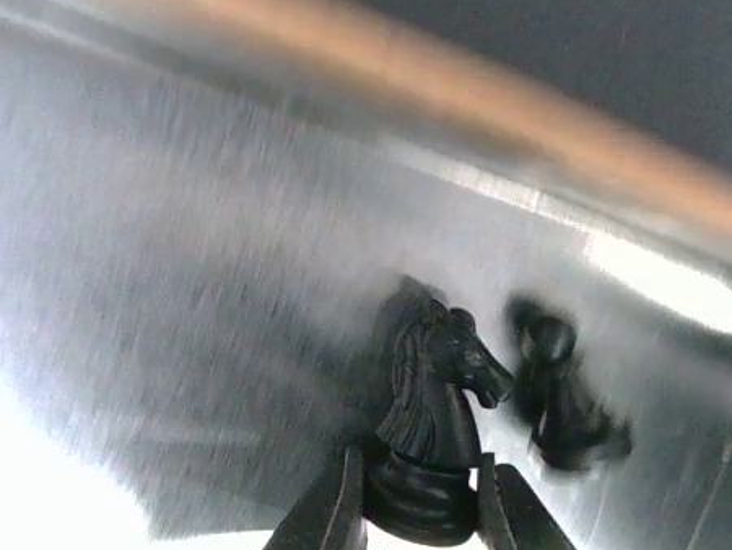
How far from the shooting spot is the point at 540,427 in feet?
0.328

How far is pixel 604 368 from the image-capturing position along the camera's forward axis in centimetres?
10.7

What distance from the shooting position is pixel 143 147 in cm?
8.2

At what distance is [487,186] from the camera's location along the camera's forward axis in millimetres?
95

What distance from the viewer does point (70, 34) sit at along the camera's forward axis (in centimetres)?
7.9

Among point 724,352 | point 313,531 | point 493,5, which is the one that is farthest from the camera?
point 724,352

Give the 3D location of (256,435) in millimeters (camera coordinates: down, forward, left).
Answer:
(23, 93, 16)

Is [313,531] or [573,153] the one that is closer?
[313,531]

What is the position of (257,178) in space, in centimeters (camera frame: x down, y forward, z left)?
(-1.3, 8.6, 1.4)

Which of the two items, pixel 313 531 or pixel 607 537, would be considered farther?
pixel 607 537

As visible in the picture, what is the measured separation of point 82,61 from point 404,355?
5.6 centimetres

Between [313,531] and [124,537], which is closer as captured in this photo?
[313,531]

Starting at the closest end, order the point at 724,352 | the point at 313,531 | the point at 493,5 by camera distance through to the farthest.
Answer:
the point at 313,531 → the point at 493,5 → the point at 724,352

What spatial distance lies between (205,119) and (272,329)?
0.096 ft

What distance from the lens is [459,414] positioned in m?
0.087

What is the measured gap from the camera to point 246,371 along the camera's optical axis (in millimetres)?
91

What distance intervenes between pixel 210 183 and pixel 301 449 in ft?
0.134

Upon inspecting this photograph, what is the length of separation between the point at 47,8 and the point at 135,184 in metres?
0.022

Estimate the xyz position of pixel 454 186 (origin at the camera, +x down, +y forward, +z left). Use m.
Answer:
(-0.013, 0.093, -0.013)

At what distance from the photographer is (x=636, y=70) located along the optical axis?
9.6cm

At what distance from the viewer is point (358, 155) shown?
8.9 cm

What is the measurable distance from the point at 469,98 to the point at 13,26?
58 mm

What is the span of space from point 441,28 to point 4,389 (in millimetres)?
75
